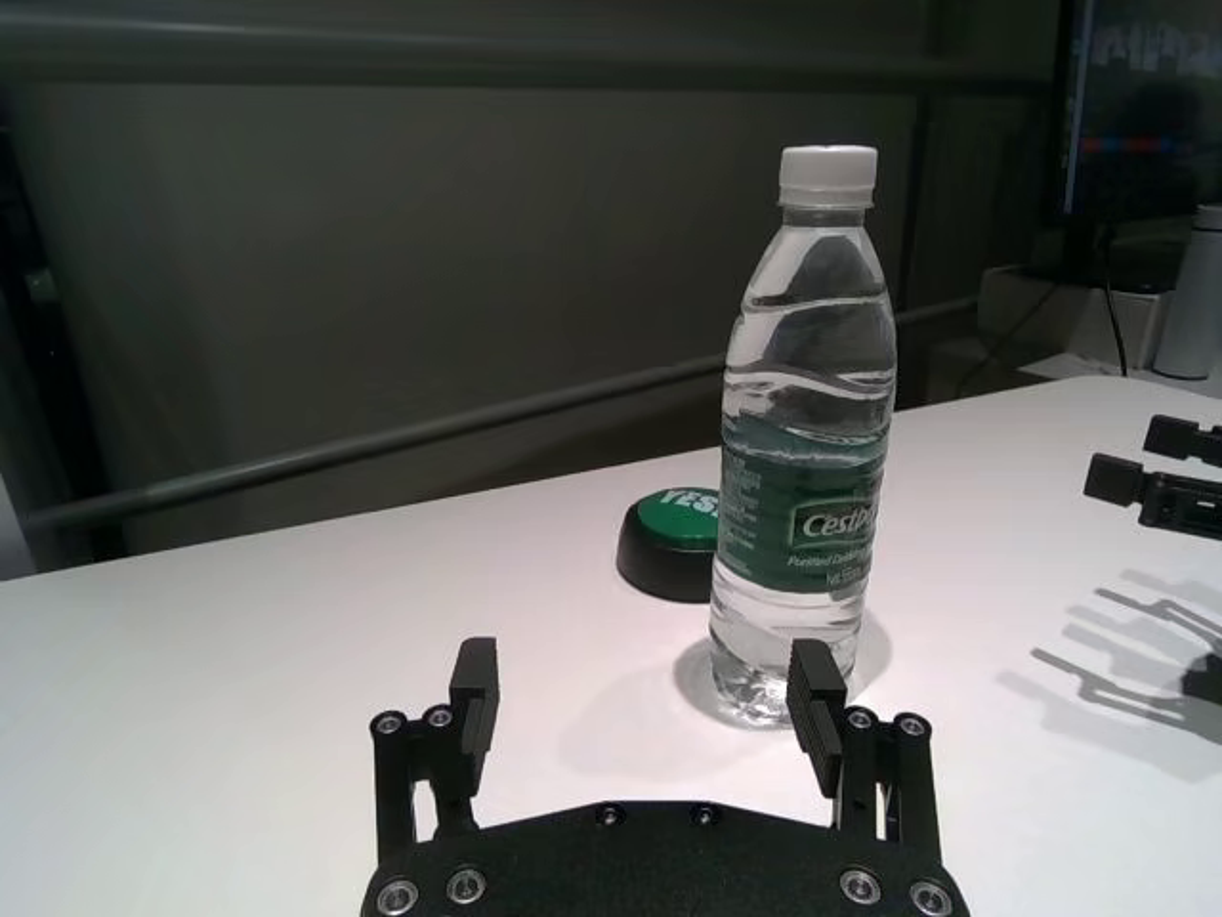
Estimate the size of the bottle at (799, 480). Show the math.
Physical size ≈ 23.4 cm
Edges: (778, 721), (830, 147)
Size in pixels = √((830 − 778)² + (721 − 147)²) = 576 px
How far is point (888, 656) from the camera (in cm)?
36.4
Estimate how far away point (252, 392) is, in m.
0.882
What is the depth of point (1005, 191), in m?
1.295
